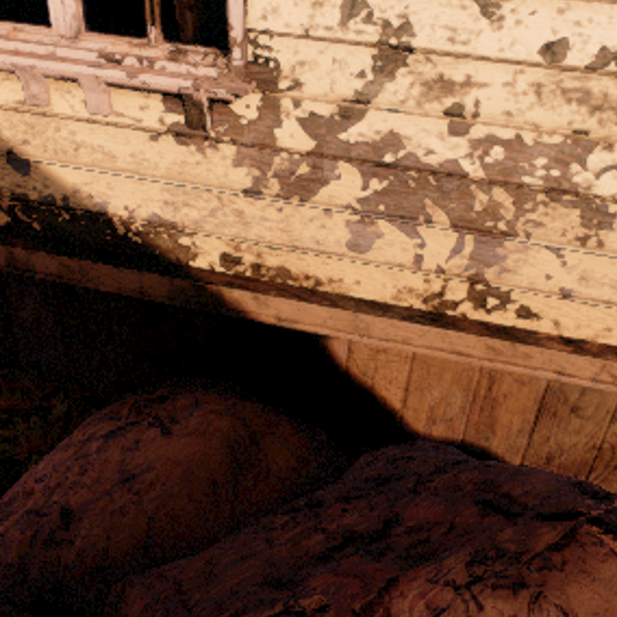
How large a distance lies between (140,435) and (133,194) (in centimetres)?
94

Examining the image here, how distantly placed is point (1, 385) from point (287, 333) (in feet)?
5.29

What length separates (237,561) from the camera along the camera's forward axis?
165cm

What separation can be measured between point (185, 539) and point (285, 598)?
897mm

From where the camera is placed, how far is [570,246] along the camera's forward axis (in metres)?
2.45

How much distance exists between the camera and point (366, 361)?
10.4 ft

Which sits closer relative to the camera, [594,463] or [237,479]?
[237,479]

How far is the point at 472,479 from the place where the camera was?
1620 millimetres

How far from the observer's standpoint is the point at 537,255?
252 cm

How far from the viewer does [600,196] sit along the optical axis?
7.57 feet

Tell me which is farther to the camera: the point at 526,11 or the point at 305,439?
the point at 305,439

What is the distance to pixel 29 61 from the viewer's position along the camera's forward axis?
7.81 ft

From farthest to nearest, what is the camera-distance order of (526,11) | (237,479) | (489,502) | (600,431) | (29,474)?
1. (600,431)
2. (29,474)
3. (237,479)
4. (526,11)
5. (489,502)

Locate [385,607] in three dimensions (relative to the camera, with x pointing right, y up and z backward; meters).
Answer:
(0.12, -0.45, -1.14)

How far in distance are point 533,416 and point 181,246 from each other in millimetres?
1690

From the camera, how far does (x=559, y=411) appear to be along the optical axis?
3.08 m

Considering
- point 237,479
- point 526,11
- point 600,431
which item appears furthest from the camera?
point 600,431

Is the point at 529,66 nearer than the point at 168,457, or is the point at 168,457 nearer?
the point at 529,66

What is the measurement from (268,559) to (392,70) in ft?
4.94

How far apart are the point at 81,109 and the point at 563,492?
2.10 metres

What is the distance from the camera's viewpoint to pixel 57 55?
2402 mm

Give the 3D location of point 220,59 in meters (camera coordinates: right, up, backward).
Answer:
(-0.31, 0.87, -2.33)

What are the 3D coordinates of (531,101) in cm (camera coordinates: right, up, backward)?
(71, 67, -217)
